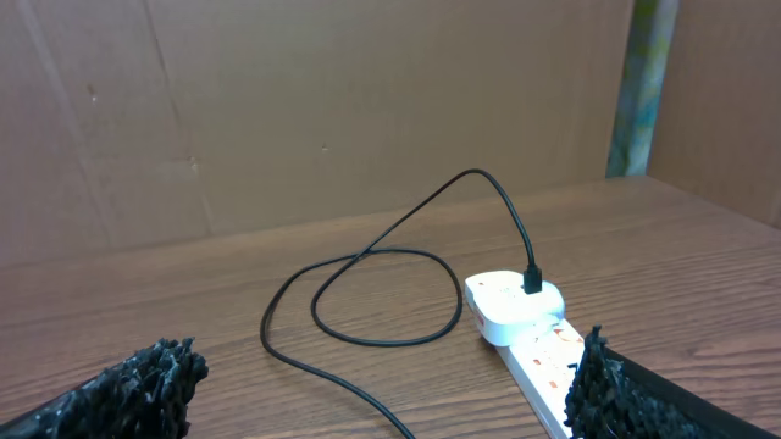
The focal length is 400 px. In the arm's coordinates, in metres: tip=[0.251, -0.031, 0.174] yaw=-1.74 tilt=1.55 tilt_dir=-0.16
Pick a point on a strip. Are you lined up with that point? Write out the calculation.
Strip: at (541, 371)
Spot straight below the gripper: below the image
Gap right in the image ≈ 0.097 m
Gap up in the image ≈ 0.142 m
Image right, in the arm's axes = (cos(yaw), sin(yaw)) = (cos(-1.74), sin(-1.74)) = (-0.168, -0.986)
Image up, in the arm's axes = (-sin(yaw), cos(yaw)) = (0.986, -0.168)
Move = gap right × image right + gap up × image up = 0.097 × (-0.168, -0.986) + 0.142 × (0.986, -0.168) = (0.124, -0.119) m
New position = tip + move = (0.251, -0.031) + (0.124, -0.119) = (0.375, -0.150) m
Distance to move = √(0.124² + (-0.119)²) = 0.172 m
Lined up (within 0.02 m)? 0.172 ≥ 0.02, so no
